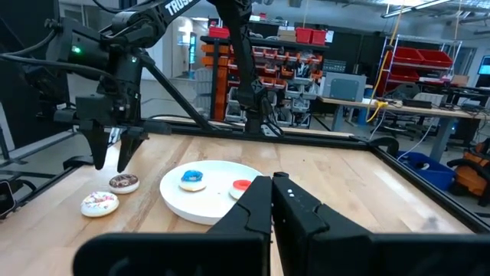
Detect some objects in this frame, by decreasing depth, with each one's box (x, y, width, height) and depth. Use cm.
- metal shelving rack: [378, 34, 84, 60], 365.8 cm
- red plastic bin: [389, 68, 31, 14], 351.5 cm
- red plastic bin: [387, 47, 37, 17], 347.7 cm
- red plastic bin: [418, 50, 35, 17], 342.1 cm
- wooden workbench: [318, 97, 170, 65], 234.8 cm
- blue plastic bin: [400, 152, 56, 39], 210.5 cm
- gray metal box: [322, 72, 44, 30], 204.8 cm
- red plastic bin: [311, 30, 16, 15], 199.9 cm
- red plastic bin: [296, 28, 17, 16], 198.4 cm
- blue frosted donut: [181, 170, 22, 12], 45.9 cm
- red frosted donut: [233, 179, 18, 12], 44.4 cm
- white plate: [160, 160, 102, 65], 39.6 cm
- white sprinkled donut: [80, 192, 39, 26], 36.0 cm
- wooden workbench: [0, 135, 470, 141], 30.8 cm

